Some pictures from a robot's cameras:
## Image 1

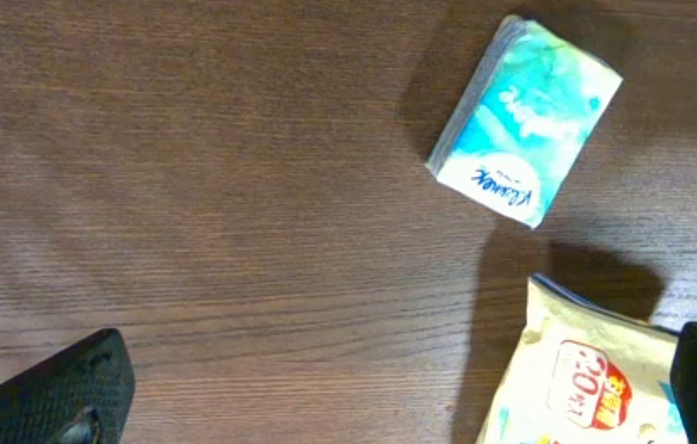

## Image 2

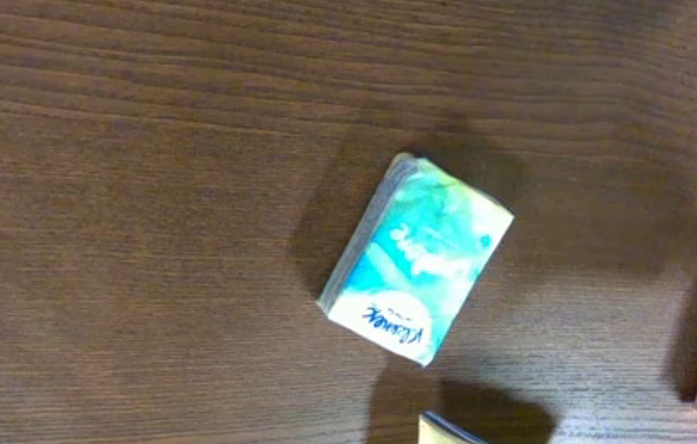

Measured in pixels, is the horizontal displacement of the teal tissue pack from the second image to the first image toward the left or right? right
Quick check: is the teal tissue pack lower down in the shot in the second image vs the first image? yes
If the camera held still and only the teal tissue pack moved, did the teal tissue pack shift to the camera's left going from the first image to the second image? yes
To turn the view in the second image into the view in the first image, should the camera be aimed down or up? down
